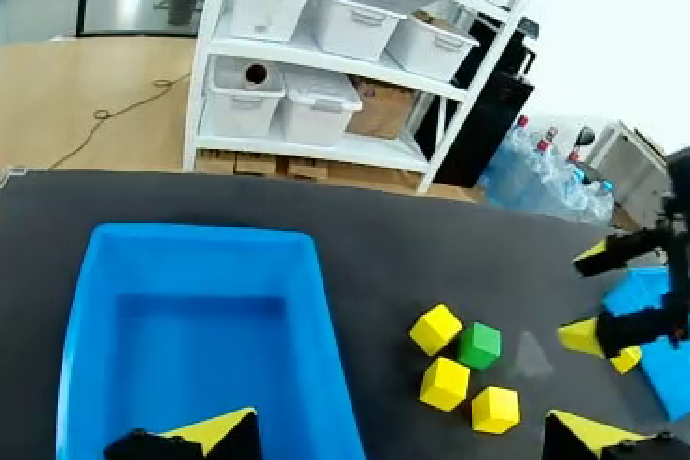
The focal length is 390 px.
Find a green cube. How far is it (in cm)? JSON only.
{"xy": [480, 349], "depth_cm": 34.6}
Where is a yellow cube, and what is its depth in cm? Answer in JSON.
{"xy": [433, 330], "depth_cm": 34.2}
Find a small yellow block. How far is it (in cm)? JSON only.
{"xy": [446, 380], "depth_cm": 30.7}
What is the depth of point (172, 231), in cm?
24.4
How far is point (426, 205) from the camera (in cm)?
51.2
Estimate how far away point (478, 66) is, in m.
1.525
